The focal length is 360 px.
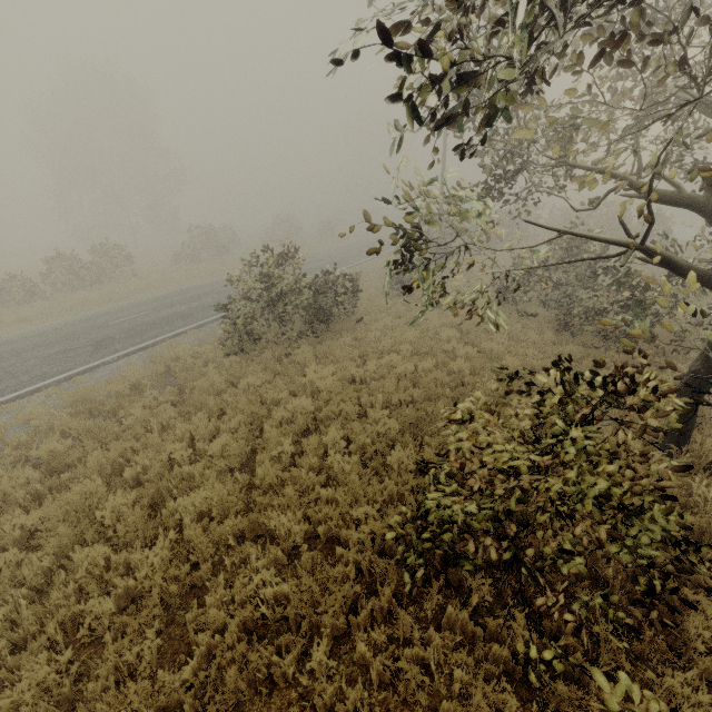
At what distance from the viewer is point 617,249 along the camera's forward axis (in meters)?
24.5

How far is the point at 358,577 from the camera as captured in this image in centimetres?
457

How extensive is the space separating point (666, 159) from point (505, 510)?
18.8ft

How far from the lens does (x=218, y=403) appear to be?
8.81 metres

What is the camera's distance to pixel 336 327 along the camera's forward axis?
12.9 m

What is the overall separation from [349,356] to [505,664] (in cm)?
806

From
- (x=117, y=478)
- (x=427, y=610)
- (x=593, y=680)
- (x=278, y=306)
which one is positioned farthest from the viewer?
(x=278, y=306)

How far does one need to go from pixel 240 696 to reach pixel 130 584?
2132mm

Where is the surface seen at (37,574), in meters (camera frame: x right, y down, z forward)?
(-4.56, 3.13, 5.09)

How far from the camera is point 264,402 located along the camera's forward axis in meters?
9.22

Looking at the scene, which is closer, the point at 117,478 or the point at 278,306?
the point at 117,478

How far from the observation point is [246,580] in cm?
484

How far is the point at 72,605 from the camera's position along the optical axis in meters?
4.40

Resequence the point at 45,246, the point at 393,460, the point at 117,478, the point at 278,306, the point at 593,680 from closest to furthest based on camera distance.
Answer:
the point at 593,680
the point at 393,460
the point at 117,478
the point at 278,306
the point at 45,246

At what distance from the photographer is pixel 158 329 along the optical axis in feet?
47.3

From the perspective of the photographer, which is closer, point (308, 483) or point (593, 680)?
point (593, 680)

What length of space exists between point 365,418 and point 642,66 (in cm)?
667

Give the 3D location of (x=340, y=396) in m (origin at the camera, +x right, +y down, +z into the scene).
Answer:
(-0.35, 0.94, 8.26)

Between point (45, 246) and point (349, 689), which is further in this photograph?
point (45, 246)

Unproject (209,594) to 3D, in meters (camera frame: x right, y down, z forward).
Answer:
(-1.83, 2.99, 4.46)

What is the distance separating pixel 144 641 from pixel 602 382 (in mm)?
5815

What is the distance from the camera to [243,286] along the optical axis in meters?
10.9
